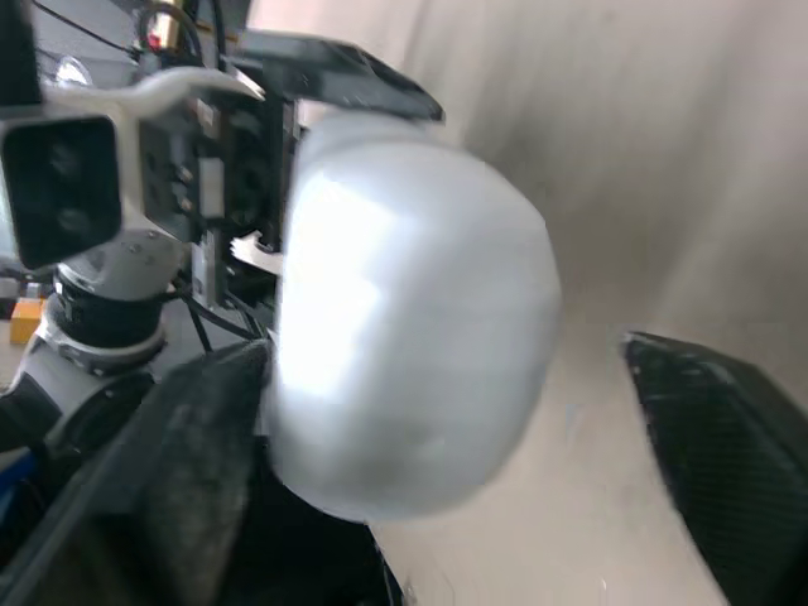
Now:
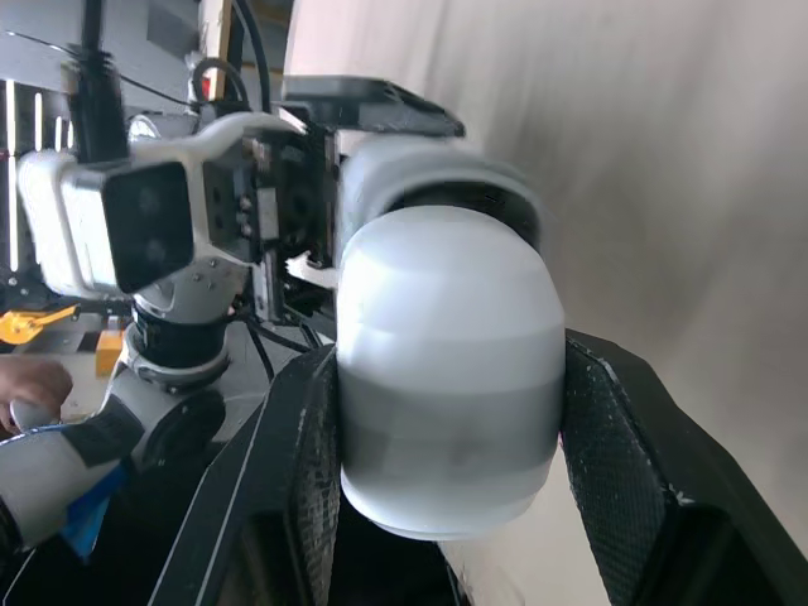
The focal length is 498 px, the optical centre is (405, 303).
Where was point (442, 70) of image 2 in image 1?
[423, 57]
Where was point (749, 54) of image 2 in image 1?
[765, 68]
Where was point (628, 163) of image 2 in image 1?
[623, 173]
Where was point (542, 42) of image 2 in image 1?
[535, 36]
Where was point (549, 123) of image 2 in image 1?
[538, 123]
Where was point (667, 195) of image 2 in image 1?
[665, 210]
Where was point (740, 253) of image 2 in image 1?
[743, 278]
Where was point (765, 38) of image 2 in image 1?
[784, 52]
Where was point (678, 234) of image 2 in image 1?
[675, 252]
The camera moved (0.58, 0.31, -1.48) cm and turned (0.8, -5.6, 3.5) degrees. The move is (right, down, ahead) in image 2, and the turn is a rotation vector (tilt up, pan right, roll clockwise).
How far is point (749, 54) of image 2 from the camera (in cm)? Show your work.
Match in image 1: (765, 68)
Lens distortion: small
With the camera's turn undone = (765, 68) rotated by (-0.8, 5.6, -3.5) degrees = (825, 34)
Parallax in x = 825 - 749 = 76 px
Pixels from centre = 825 - 405 = 420 px
Depth = (focal length · move right - pixels from centre · move ahead) / parallax = (498 · 0.58 - 420 · (-1.48)) / 76 = (288.84 - (-621.6)) / 76 = 910.44 / 76 = 12.0 cm
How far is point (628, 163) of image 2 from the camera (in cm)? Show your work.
Match in image 1: (623, 173)
Lens distortion: small
With the camera's turn undone = (623, 173) rotated by (-0.8, 5.6, -3.5) degrees = (674, 159)
Parallax in x = 674 - 628 = 46 px
Pixels from centre = 674 - 405 = 269 px
Depth = (focal length · move right - pixels from centre · move ahead) / parallax = (498 · 0.58 - 269 · (-1.48)) / 46 = (288.84 - (-398.12)) / 46 = 686.96 / 46 = 14.9 cm
